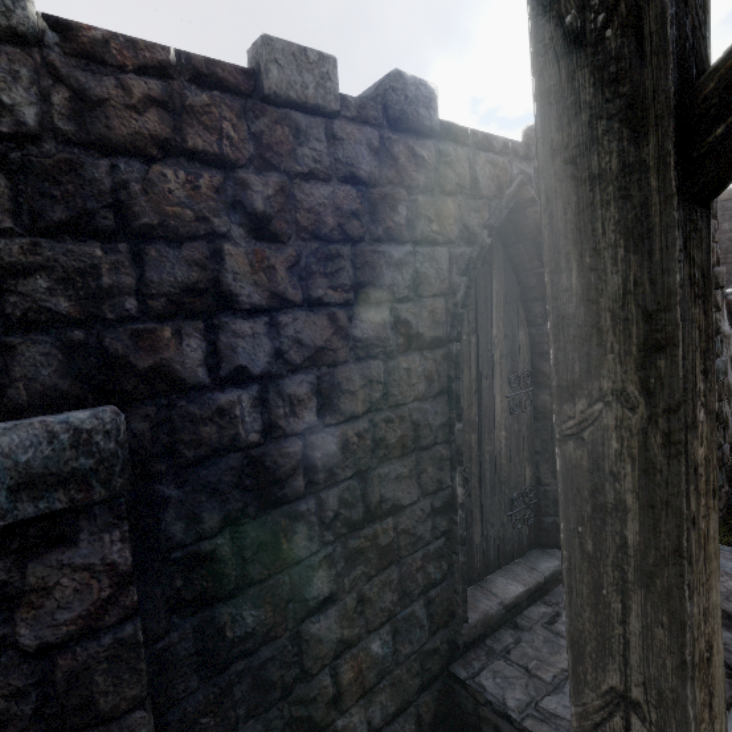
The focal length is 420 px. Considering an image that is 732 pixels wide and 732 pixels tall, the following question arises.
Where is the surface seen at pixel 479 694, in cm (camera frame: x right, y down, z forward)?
(94, 274, 360)

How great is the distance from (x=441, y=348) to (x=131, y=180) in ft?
8.15

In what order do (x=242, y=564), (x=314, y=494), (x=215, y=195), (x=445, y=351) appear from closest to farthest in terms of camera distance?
1. (x=215, y=195)
2. (x=242, y=564)
3. (x=314, y=494)
4. (x=445, y=351)

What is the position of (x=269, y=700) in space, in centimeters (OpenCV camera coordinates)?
(-61, 210, 265)

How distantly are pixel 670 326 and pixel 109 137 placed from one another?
7.97ft

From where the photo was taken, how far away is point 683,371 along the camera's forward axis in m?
0.92

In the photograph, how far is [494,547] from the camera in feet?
15.5

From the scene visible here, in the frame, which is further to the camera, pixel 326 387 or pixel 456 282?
pixel 456 282

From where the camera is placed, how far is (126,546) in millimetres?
1902

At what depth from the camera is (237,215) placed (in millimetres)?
2441

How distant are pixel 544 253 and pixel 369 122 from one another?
2.40 meters

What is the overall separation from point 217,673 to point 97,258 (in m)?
2.37

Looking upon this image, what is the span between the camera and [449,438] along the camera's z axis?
3.72 metres

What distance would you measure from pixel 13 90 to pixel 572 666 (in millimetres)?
2988

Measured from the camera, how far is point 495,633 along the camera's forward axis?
4.24m

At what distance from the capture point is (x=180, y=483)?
2.27 metres

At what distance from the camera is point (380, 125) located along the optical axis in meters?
3.04

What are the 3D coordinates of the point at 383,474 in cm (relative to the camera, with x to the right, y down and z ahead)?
(13, 83, 327)

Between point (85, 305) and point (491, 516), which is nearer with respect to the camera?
point (85, 305)

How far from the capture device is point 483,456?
453 cm

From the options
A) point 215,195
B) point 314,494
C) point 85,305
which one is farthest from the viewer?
point 314,494

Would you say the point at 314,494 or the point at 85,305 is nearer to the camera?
the point at 85,305

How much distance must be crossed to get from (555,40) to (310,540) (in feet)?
9.17
